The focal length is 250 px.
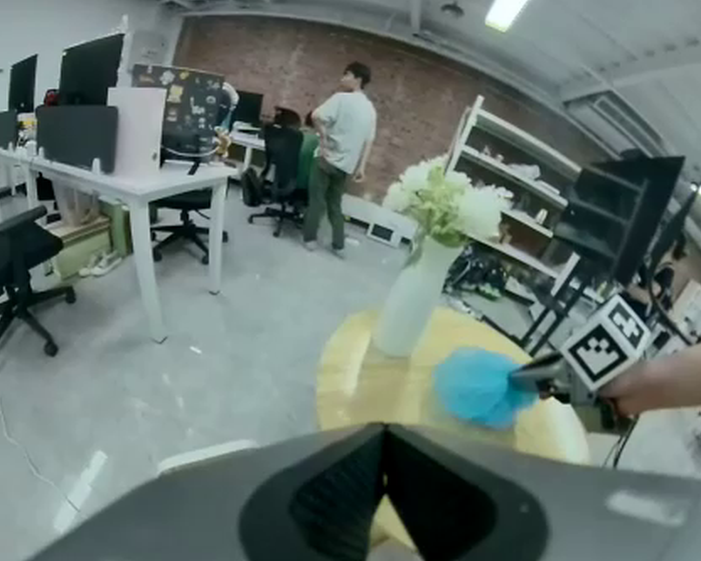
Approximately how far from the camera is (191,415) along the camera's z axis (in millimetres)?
861

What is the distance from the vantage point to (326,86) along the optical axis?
2938 mm

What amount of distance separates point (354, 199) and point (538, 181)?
2.384m

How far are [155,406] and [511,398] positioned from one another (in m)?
1.199

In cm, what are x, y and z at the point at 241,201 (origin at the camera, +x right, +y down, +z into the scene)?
(-139.3, -101.3, 310.4)

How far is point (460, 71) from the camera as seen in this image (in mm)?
2561

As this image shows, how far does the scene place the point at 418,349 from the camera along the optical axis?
0.499 meters

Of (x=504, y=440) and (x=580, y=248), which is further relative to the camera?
(x=580, y=248)

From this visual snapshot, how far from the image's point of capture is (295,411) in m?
1.024

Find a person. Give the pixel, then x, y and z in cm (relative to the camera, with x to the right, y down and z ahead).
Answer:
[344, 132], at (-6.5, -118.7, 189.1)

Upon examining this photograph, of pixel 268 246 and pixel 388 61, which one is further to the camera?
pixel 388 61

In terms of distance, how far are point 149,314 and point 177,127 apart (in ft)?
2.639

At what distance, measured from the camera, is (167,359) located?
1031 millimetres

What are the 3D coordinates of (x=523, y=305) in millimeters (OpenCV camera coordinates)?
(2279, 319, 2896)

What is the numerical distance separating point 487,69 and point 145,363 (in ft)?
13.940

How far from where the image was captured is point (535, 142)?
7.115 ft

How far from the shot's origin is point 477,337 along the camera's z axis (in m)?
0.598

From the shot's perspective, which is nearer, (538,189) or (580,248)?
(580,248)
